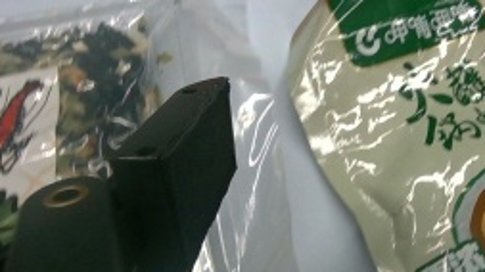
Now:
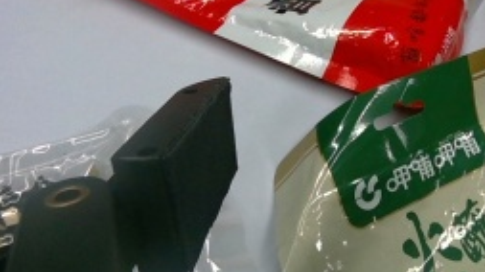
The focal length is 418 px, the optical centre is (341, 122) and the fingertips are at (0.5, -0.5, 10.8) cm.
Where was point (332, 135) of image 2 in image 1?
out of view
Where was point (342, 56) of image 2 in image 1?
out of view
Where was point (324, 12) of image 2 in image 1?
out of view
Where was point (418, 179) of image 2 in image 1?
[415, 35]
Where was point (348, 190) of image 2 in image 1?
[350, 36]
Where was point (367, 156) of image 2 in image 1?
[368, 11]
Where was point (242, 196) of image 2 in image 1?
[262, 45]
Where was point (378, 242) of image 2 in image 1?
[376, 80]
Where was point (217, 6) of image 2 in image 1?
out of view
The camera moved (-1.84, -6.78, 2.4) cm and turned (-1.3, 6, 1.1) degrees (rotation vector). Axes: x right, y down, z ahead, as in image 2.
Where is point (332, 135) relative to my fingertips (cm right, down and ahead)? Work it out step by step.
Same point in image 1: out of view, so can't triangulate
Estimated depth ≈ 16.1 cm
Right of the camera = (x − centre x) × depth ÷ focal length = (332 − 341) × 16.1 ÷ 418 = -0.3 cm
Down from the camera = (y − centre y) × depth ÷ focal length = (135 − 122) × 16.1 ÷ 418 = 0.5 cm
From the fingertips = (right, down, depth) − fingertips = (-0.3, 0.5, 16.1) − (0.5, -0.5, 10.8) = (-0.8, 1.0, 5.3) cm
Is that point where the fingertips would close? no
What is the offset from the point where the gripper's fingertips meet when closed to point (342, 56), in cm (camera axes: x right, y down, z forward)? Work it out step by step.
Same point in image 1: out of view, so can't triangulate
Estimated depth ≈ 19.8 cm
Right of the camera = (x − centre x) × depth ÷ focal length = (342 − 341) × 19.8 ÷ 418 = 0.0 cm
Down from the camera = (y − centre y) × depth ÷ focal length = (56 − 122) × 19.8 ÷ 418 = -3.1 cm
From the fingertips = (right, down, depth) − fingertips = (0.0, -3.1, 19.8) − (0.5, -0.5, 10.8) = (-0.5, -2.6, 9.0) cm
Is that point where the fingertips would close? no
